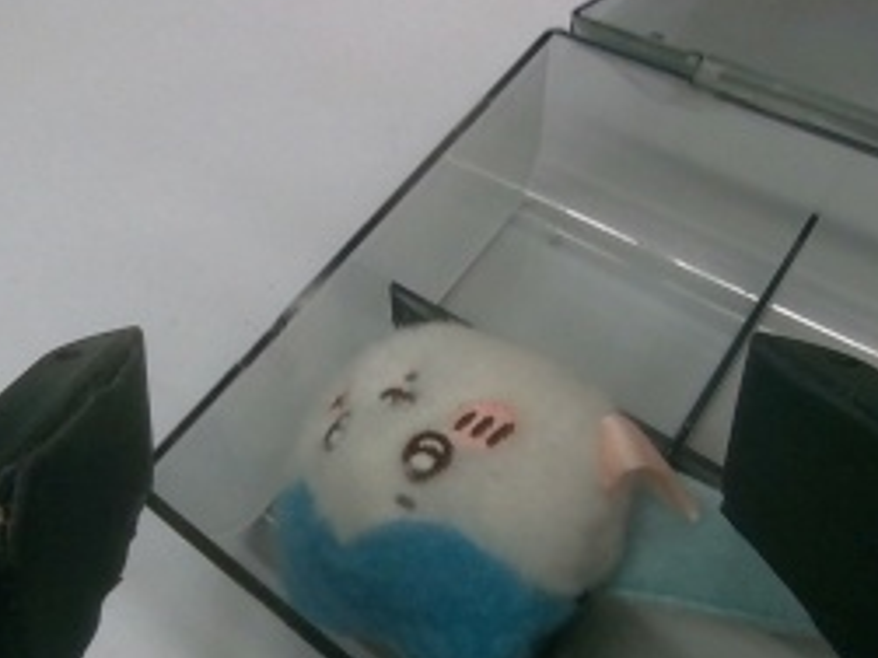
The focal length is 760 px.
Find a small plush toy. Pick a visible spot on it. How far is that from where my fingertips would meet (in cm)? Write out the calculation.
Where the fingertips would meet: pixel (422, 380), depth ≈ 11.2 cm
Small plush toy: pixel (473, 463), depth ≈ 10.9 cm
Ahead = object depth − fingertip depth = 10.9 − 11.2 = -0.3 cm
Right of the fingertips ≈ 0.7 cm
Down from the fingertips ≈ 1.2 cm
Total distance = √(ahead² + right² + down²) = √((-0.3)² + 0.7² + 1.2²) = 1.4 cm
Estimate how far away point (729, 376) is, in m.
0.158
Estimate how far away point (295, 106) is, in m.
0.220
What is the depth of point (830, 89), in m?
0.199
